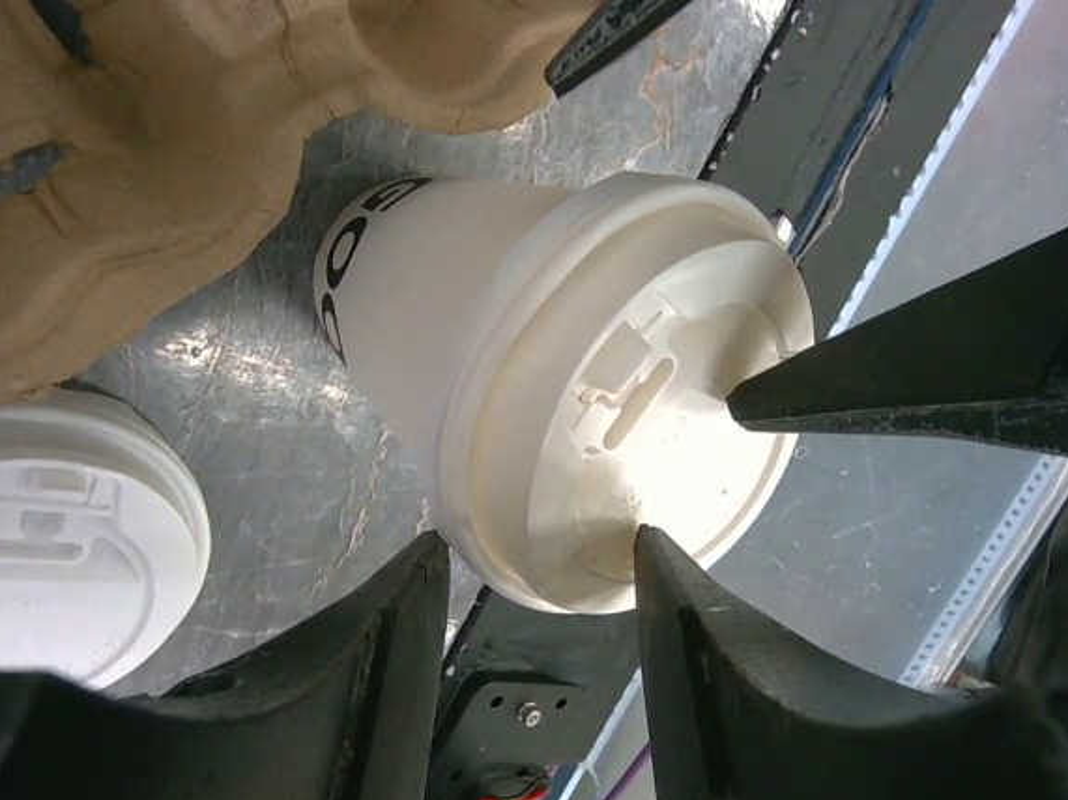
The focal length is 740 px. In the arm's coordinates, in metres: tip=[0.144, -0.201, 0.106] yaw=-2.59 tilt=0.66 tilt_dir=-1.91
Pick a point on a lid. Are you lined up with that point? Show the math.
Lid: pixel (608, 434)
Spot straight below the gripper: (539, 542)
Gap right in the picture ~ 0.006 m
Gap up in the picture ~ 0.028 m
Picture right, in the arm's axes = (cos(yaw), sin(yaw)) = (cos(-2.59), sin(-2.59)) = (-0.852, -0.524)
Picture up, in the arm's axes = (-sin(yaw), cos(yaw)) = (0.524, -0.852)
Move = gap right * picture right + gap up * picture up = 0.006 * (-0.852, -0.524) + 0.028 * (0.524, -0.852) = (0.010, -0.027) m
New position = tip + move = (0.144, -0.201) + (0.010, -0.027) = (0.154, -0.228) m
Length of the move = sqrt(0.010**2 + (-0.027)**2) = 0.029 m
Lined up (within 0.02 m)? 0.029 >= 0.02, so no
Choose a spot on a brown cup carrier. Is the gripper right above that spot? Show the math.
Brown cup carrier: pixel (122, 135)
Spot straight below the gripper: (539, 542)
Gap right in the picture ~ -0.052 m
Gap up in the picture ~ 0.073 m
Picture right, in the arm's axes = (cos(yaw), sin(yaw)) = (cos(-2.59), sin(-2.59)) = (-0.852, -0.524)
Picture up, in the arm's axes = (-sin(yaw), cos(yaw)) = (0.524, -0.852)
Move = gap right * picture right + gap up * picture up = -0.052 * (-0.852, -0.524) + 0.073 * (0.524, -0.852) = (0.083, -0.035) m
New position = tip + move = (0.144, -0.201) + (0.083, -0.035) = (0.227, -0.236) m
Length of the move = sqrt(0.083**2 + (-0.035)**2) = 0.090 m
Lined up (within 0.02 m)? 0.090 >= 0.02, so no
